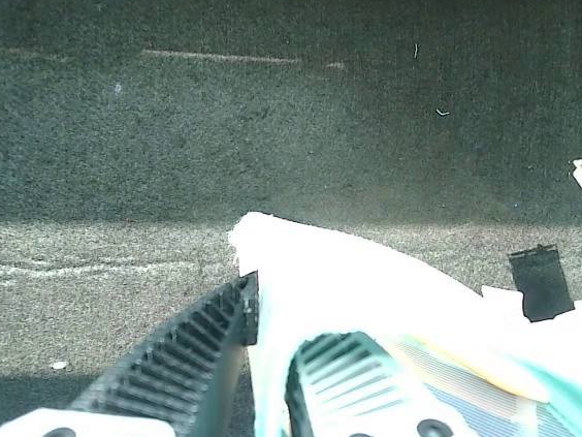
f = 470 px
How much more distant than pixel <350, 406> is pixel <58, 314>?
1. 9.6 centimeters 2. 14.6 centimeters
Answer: 2
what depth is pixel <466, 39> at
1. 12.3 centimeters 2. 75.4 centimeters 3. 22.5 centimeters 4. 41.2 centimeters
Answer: 3
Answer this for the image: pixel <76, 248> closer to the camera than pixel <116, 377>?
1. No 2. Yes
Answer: 1
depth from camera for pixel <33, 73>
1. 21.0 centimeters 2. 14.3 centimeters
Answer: 1
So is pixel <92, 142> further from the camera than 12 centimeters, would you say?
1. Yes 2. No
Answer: 1
